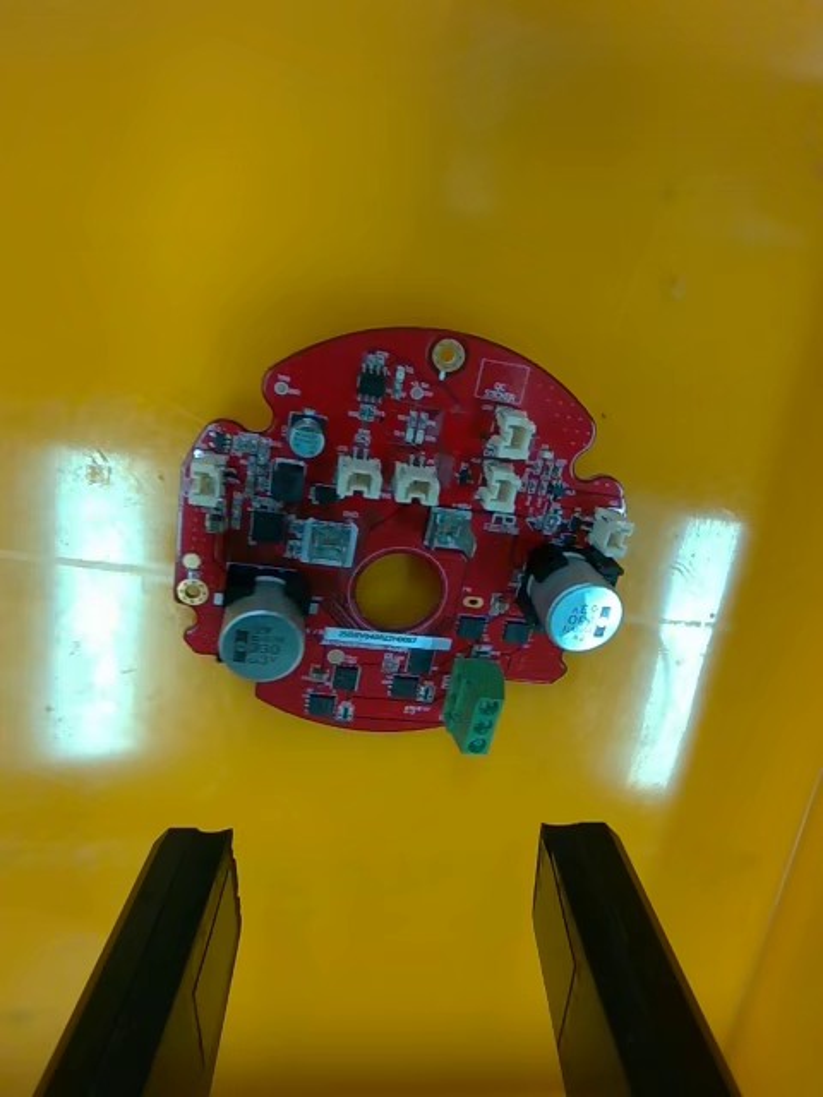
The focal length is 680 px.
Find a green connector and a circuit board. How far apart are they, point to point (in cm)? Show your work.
Green connector: at (472, 707), depth ≈ 14.2 cm
Circuit board: at (470, 458), depth ≈ 13.2 cm
Offset in the image plane ≈ 5.1 cm
Depth offset = 14.2 - 13.2 = 1.0 cm
Distance = sqrt(offset in the image plane^2 + depth offset^2) = sqrt(5.1^2 + 1.0^2) = 5.2 cm
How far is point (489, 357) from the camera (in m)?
0.13
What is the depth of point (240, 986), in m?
0.17
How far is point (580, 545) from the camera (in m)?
0.14
